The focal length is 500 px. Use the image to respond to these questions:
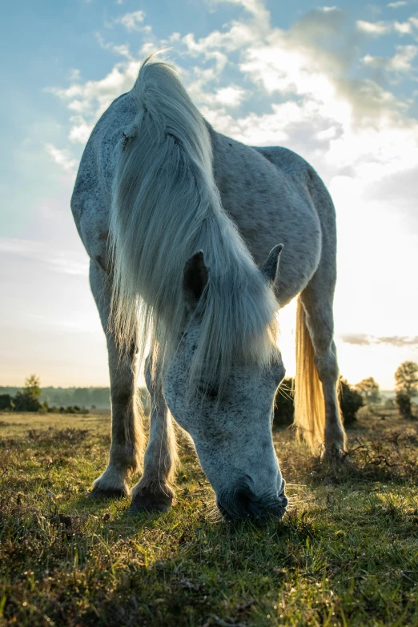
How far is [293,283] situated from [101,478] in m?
2.56

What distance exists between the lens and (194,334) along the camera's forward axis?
8.74 feet

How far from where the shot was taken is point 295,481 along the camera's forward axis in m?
4.46

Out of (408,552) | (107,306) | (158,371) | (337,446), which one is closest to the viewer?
(408,552)

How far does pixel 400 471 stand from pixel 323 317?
2344 mm

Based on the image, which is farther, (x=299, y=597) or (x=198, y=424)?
(x=198, y=424)

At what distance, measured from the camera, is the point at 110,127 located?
410 centimetres

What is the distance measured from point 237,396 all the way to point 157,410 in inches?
58.0

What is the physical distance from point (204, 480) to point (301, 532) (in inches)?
90.6

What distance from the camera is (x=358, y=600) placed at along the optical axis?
164 cm

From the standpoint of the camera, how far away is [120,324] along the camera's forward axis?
3.96 m

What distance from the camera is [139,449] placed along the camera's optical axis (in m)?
4.54

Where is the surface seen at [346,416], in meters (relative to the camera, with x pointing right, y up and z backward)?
(3.73, -2.81, -13.70)

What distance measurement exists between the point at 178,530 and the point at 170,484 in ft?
4.32

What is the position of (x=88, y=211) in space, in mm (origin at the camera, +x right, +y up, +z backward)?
(-974, 822, -4074)

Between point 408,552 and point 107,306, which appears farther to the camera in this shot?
point 107,306

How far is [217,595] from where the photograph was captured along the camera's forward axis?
162 cm

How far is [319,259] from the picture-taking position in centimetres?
601

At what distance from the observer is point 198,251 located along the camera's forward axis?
2557 millimetres

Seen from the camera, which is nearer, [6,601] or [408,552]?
[6,601]

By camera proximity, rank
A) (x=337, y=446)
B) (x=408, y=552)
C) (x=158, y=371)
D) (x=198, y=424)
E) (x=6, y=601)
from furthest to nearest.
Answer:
(x=337, y=446)
(x=158, y=371)
(x=198, y=424)
(x=408, y=552)
(x=6, y=601)

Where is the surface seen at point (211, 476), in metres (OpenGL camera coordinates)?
(0.01, -0.84, -2.60)

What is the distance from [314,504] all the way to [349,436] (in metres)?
6.83
